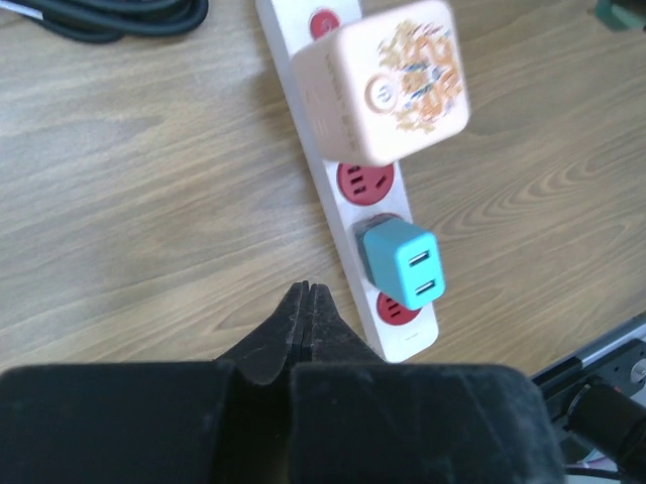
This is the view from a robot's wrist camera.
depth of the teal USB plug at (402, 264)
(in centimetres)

19.8 cm

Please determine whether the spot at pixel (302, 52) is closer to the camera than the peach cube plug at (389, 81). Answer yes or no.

No

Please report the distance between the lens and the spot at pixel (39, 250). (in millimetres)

207 mm

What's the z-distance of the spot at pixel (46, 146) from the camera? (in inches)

7.7 in

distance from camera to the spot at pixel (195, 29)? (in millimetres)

205 mm

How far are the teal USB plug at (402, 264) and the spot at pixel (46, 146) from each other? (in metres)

0.187 m

